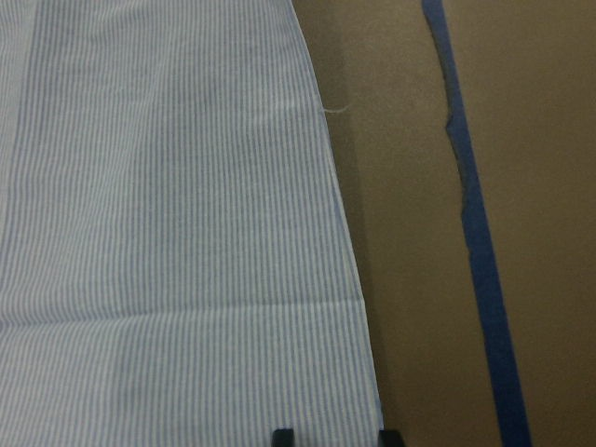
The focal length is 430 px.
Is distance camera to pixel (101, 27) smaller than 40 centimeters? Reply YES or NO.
YES
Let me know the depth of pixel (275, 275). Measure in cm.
It's roughly 17.5 centimeters from the lens.
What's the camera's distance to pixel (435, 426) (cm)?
Pixel (435, 426) sits about 15.5 centimeters away.
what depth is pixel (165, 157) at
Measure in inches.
Roughly 7.9 inches from the viewpoint.
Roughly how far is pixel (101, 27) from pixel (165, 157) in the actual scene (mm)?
Roughly 95 millimeters in a straight line.
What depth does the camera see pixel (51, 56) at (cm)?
That's 22.9 centimeters.
